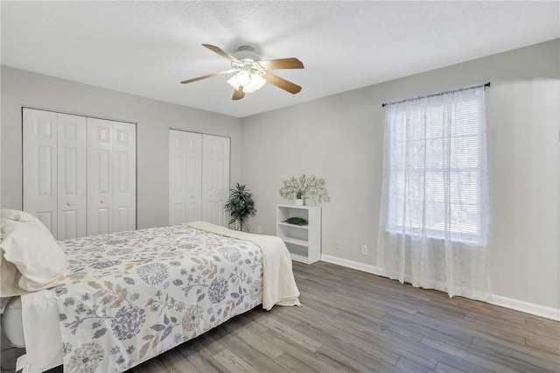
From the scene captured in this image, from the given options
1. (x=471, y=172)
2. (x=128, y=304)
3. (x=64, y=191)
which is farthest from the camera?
(x=64, y=191)

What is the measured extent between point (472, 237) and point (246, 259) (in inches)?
96.8

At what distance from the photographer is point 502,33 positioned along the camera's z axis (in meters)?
2.30

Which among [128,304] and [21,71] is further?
[21,71]

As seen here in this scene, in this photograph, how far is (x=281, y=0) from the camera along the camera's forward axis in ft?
6.10

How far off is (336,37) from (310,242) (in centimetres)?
279

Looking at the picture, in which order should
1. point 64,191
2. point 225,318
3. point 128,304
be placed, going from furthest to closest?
point 64,191, point 225,318, point 128,304

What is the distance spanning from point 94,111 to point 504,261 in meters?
5.30

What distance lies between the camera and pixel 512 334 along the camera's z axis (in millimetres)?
2199

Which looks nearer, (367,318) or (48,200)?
(367,318)

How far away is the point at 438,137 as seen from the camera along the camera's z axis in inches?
119

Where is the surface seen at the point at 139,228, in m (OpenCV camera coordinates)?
(-2.20, 0.65, 4.05)

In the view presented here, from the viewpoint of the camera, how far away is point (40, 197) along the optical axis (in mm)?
3211

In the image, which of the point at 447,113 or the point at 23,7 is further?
the point at 447,113

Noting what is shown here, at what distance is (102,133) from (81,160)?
474mm

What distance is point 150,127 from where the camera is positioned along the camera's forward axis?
4156 millimetres

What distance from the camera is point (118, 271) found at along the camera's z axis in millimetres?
1819

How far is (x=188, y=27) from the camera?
86.3 inches

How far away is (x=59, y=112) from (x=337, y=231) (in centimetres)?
414

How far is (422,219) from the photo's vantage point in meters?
3.13

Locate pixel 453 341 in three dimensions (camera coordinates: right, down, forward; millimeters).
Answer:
(1419, 1261, 2113)

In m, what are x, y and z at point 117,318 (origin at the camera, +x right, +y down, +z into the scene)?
(-1.03, 0.84, 1.65)

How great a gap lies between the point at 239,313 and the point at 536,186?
3082 mm
